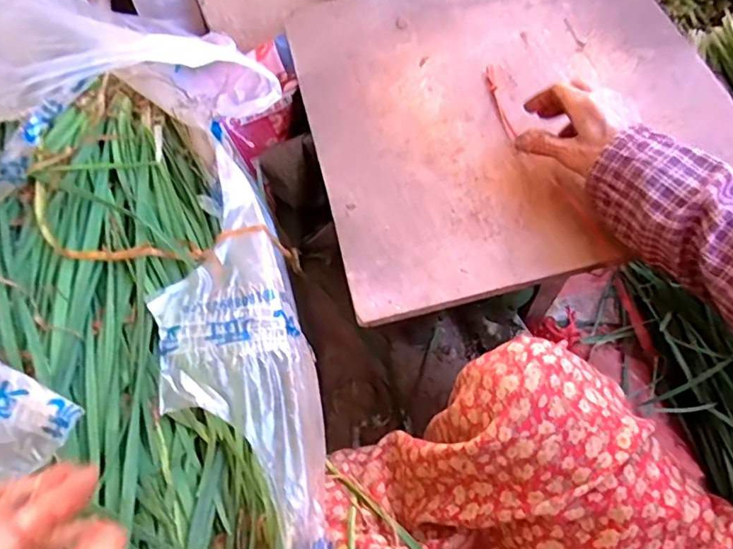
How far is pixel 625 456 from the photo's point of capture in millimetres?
322

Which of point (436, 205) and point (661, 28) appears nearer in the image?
point (436, 205)

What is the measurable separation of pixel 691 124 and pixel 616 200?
0.206m

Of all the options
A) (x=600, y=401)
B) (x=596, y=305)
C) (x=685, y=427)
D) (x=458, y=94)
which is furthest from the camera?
(x=596, y=305)

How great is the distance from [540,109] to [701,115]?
0.197m

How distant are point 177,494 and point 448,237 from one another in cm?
30.1

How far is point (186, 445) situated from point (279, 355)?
96 millimetres

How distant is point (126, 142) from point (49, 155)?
6.5 cm

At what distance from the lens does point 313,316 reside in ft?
2.901

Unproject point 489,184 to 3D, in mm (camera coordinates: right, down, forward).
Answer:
(120, -87, 520)

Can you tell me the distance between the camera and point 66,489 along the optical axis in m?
0.219

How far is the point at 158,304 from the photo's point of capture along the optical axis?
392 mm

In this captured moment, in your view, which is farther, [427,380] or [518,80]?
[427,380]

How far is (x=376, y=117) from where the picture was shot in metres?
0.578

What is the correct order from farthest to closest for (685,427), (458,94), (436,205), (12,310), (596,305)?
(596,305)
(685,427)
(458,94)
(436,205)
(12,310)

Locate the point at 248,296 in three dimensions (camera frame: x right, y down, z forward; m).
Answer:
(-0.085, 0.017, 0.401)

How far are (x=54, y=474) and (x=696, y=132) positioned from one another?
0.618 m

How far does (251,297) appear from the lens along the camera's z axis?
0.401m

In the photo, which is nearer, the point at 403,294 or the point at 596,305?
the point at 403,294

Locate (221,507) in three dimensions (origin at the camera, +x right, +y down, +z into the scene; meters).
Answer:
(-0.102, 0.166, 0.386)

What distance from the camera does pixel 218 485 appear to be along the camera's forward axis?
1.285 feet

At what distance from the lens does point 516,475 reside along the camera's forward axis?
1.128 feet

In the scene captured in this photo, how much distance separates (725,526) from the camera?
1.104 feet
